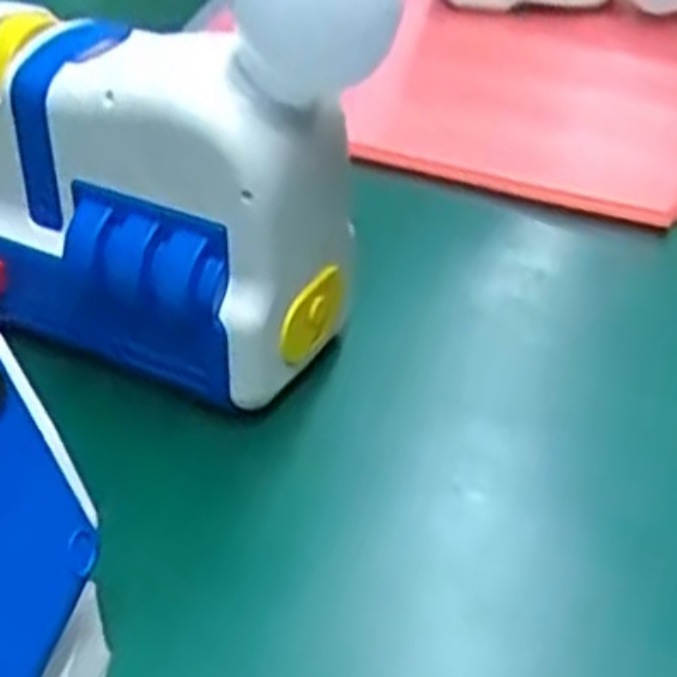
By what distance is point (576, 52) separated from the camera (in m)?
0.762

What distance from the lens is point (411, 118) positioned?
33.68 inches

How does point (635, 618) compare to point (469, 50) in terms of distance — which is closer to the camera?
point (635, 618)

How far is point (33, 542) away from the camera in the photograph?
0.283 m

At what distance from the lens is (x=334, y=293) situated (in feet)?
1.527

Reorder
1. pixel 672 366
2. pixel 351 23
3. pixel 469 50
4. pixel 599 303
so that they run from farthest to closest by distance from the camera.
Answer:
pixel 469 50 > pixel 599 303 > pixel 672 366 > pixel 351 23

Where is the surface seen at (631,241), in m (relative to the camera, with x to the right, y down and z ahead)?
(0.165, -0.054, 0.587)

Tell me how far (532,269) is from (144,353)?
22.8cm

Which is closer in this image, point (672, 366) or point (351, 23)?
point (351, 23)

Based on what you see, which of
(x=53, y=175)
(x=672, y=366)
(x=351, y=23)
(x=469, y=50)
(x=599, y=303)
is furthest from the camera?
(x=469, y=50)

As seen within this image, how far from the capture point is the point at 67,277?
1.455ft

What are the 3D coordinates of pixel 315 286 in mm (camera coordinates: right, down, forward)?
(-10, -22, 446)

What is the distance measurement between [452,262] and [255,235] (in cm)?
18.8

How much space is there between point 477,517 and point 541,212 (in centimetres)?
21.4

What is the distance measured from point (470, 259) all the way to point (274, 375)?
177mm

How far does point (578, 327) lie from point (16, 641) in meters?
0.340

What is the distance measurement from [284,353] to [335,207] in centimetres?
6.9

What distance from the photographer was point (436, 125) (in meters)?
0.841

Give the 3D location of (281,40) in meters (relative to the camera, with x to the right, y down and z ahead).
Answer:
(-0.021, -0.108, 0.376)

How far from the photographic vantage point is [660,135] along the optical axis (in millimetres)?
718

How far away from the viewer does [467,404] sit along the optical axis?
477 mm

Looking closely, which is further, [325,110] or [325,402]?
[325,402]

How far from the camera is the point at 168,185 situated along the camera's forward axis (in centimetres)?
40.6
